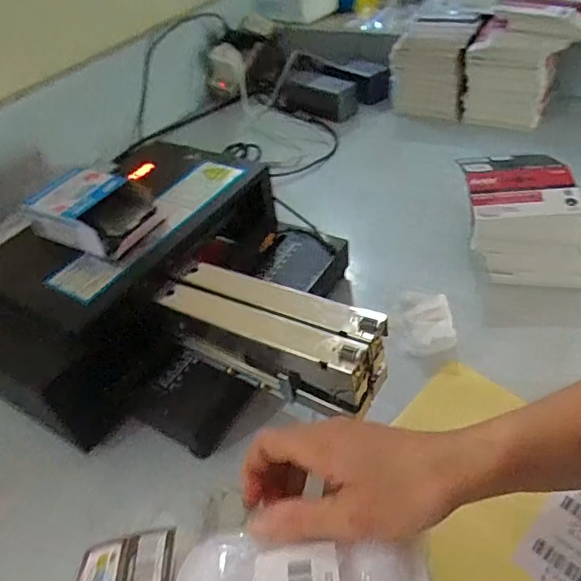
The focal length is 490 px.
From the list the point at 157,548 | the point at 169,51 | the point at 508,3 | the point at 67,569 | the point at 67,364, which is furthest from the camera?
the point at 169,51

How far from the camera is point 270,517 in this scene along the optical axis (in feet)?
0.840

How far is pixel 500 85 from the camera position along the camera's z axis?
0.729 meters

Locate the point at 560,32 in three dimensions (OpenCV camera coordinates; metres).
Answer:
(0.366, -0.350, 0.670)

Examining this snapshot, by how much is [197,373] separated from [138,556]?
16.6cm

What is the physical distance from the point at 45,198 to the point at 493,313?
16.91 inches

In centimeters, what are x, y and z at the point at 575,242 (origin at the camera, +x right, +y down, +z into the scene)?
(27.6, -4.6, 47.9)

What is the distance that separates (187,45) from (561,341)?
2.609ft

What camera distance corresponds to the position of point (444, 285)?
51.4 centimetres

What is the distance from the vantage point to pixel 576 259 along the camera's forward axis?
486mm

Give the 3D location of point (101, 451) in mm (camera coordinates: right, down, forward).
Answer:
(-159, 135, 416)

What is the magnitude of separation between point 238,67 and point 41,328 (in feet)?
2.085

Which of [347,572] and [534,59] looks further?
[534,59]

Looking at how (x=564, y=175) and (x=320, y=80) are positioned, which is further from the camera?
(x=320, y=80)

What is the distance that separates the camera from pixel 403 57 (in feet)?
2.521

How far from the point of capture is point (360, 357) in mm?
319

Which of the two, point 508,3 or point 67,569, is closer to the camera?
point 67,569

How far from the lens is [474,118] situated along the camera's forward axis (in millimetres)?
761

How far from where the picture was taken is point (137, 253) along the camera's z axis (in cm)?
42.4

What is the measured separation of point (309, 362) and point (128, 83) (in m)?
0.643

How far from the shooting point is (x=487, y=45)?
2.317 ft

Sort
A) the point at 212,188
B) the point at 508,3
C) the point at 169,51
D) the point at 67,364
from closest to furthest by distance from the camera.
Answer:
1. the point at 67,364
2. the point at 212,188
3. the point at 508,3
4. the point at 169,51

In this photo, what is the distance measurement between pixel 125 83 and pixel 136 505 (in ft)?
2.121
